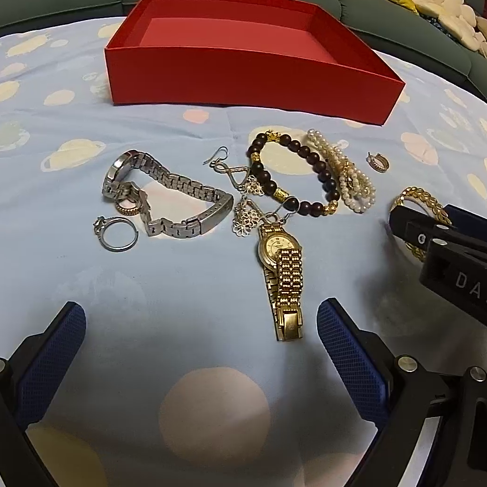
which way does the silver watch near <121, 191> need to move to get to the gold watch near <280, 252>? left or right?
right
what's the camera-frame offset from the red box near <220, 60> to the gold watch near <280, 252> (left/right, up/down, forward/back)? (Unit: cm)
2.5 right, 12.7 down, 4.3 back
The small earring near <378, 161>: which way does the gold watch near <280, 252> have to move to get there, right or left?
right
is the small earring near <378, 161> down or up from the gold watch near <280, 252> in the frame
up
